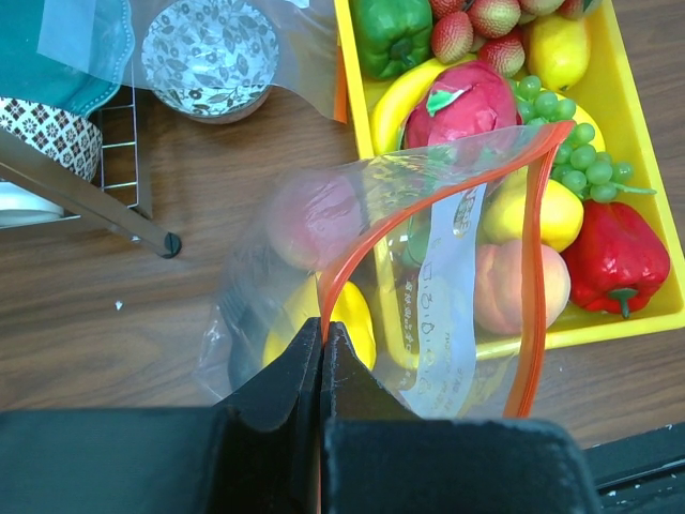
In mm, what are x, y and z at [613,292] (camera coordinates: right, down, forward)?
(212, 26, 331)

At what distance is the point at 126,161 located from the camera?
1.254 feet

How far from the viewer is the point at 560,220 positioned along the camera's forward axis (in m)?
0.325

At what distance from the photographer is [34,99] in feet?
1.085

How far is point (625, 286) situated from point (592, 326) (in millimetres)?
40

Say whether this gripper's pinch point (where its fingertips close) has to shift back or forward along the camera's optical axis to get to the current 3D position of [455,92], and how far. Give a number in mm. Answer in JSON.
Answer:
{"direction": "forward", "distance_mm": 162}

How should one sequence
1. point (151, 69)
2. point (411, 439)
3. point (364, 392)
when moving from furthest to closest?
1. point (151, 69)
2. point (364, 392)
3. point (411, 439)

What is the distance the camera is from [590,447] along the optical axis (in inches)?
14.28

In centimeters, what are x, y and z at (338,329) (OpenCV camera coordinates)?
(-0.3, 2.2, 13.7)

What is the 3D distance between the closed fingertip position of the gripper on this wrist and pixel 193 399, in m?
0.258

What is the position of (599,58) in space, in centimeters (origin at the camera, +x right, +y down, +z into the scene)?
(22.6, -18.2, 37.2)

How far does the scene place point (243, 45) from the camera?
1.267ft

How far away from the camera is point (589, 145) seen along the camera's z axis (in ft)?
1.140

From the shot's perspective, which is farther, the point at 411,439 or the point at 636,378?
the point at 636,378

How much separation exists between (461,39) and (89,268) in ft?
1.244

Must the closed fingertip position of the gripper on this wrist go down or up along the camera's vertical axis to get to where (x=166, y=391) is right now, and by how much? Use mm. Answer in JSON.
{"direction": "down", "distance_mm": 87}

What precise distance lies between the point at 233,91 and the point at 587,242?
33.9cm

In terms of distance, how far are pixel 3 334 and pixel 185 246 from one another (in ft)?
0.556

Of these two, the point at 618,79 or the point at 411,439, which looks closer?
the point at 411,439

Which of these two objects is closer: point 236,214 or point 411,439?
point 411,439

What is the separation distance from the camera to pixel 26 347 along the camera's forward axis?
0.354 m

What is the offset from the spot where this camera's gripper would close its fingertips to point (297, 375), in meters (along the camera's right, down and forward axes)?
(-0.004, 0.002, -0.053)

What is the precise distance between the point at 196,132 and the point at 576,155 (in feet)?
1.111

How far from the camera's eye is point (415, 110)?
0.336 metres

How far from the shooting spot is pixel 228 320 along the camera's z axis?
0.357m

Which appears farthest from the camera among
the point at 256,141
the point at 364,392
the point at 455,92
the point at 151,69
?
the point at 256,141

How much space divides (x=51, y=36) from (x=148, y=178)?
0.114 meters
